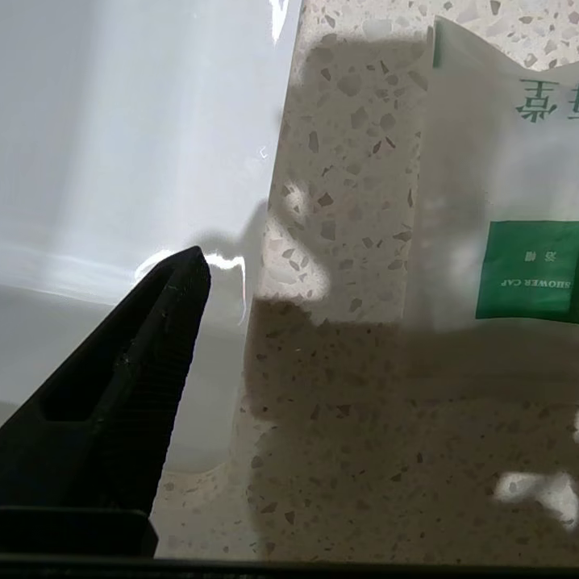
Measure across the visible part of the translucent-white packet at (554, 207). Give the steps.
True size ≈ 8.8 cm
Endpoints: (533, 399), (571, 64)
Apparent size = √((571 − 533)² + (399 − 64)²) = 337 px
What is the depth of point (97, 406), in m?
0.080
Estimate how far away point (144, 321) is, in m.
0.098
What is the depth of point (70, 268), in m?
0.244
